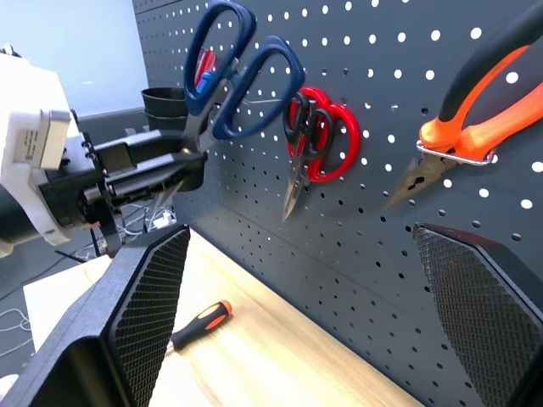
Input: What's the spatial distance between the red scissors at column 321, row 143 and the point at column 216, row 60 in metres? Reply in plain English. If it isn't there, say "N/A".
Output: The segment joining the red scissors at column 321, row 143 and the point at column 216, row 60 has a length of 0.190 m.
